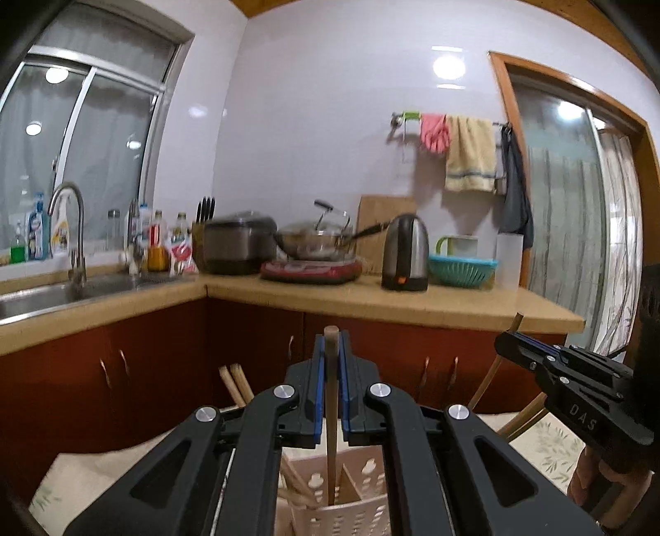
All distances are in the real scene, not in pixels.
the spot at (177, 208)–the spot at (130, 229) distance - 37.1 centimetres.
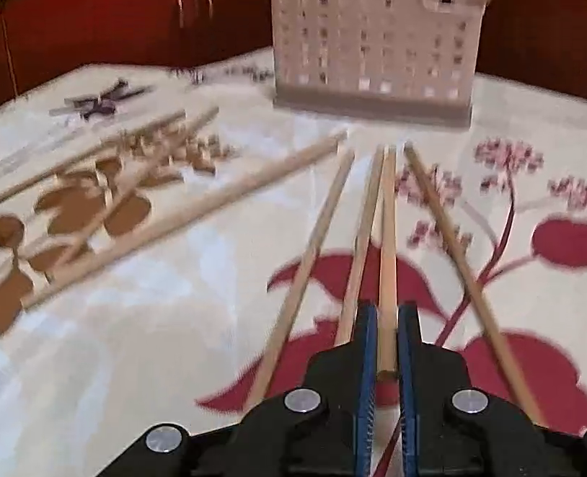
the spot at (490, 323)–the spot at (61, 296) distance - 22.4 centimetres.
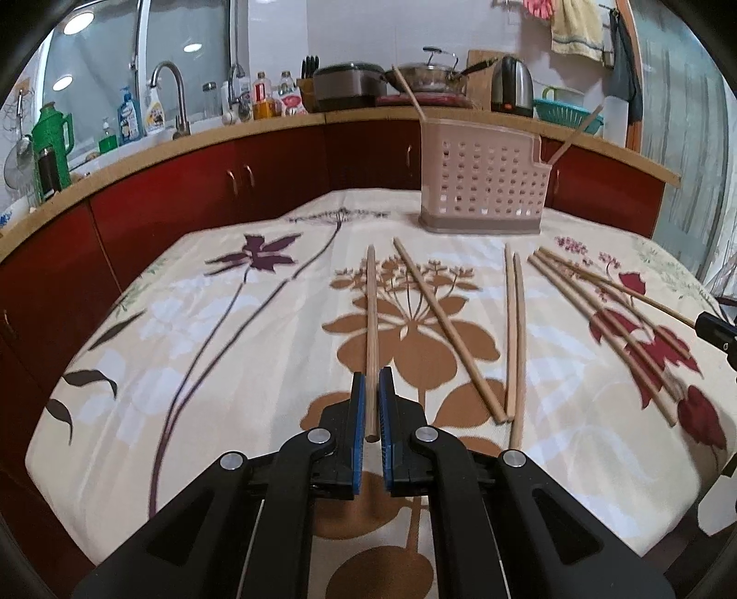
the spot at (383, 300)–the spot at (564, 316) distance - 17.0 centimetres.
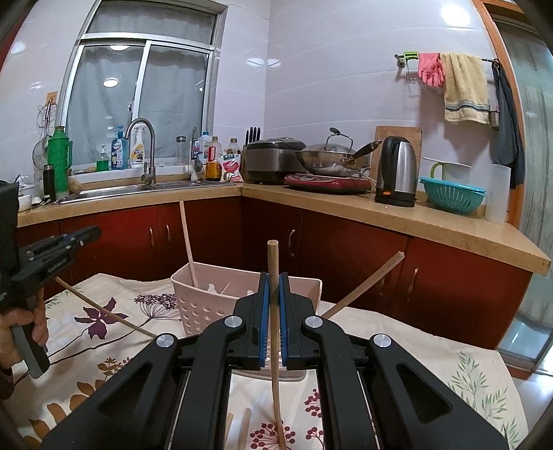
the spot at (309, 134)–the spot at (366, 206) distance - 91.6 centimetres.
